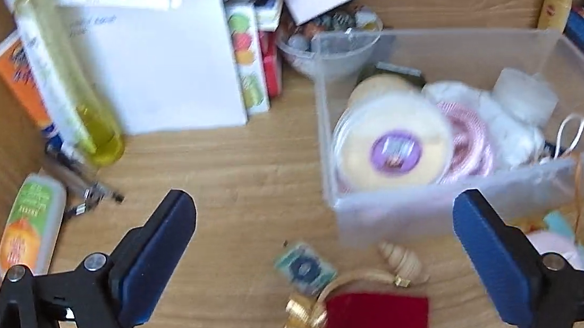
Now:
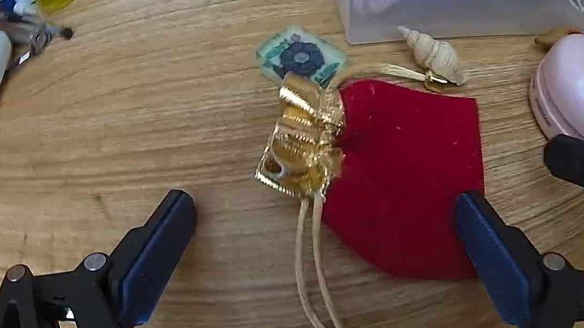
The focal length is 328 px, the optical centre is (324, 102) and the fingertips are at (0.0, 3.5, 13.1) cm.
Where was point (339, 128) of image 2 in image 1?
[324, 327]
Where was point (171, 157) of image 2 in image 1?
[213, 323]
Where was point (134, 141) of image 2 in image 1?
[185, 308]
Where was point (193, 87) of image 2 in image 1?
[227, 274]
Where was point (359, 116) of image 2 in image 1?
[338, 317]
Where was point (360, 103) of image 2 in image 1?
[339, 309]
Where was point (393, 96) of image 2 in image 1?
[364, 301]
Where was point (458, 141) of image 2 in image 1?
out of view
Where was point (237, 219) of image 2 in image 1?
out of view
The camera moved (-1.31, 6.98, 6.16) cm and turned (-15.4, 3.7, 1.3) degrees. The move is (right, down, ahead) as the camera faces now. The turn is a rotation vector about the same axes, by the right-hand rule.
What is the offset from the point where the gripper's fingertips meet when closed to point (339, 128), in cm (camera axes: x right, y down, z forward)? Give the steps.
Match in image 1: (324, 327)
Lens distortion: too large to triangulate
Depth by eye ≈ 10.6 cm
Right of the camera = (x − centre x) × depth / focal length = (339 − 324) × 10.6 / 328 = 0.5 cm
Down from the camera = (y − centre y) × depth / focal length = (128 − 102) × 10.6 / 328 = 0.8 cm
From the fingertips = (right, down, depth) − fingertips = (0.5, 0.8, 10.6) − (0.0, 3.5, 13.1) = (0.5, -2.7, -2.5) cm
Would closing now pinch that exact spot? no
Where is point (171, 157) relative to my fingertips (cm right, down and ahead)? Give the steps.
Match in image 1: (213, 323)
Lens distortion: too large to triangulate
Depth by eye ≈ 12.7 cm
Right of the camera ≈ -6.5 cm
Down from the camera ≈ 2.3 cm
From the fingertips = (right, down, depth) − fingertips = (-6.5, 2.3, 12.7) − (0.0, 3.5, 13.1) = (-6.5, -1.2, -0.4) cm
Would closing now pinch that exact spot? no
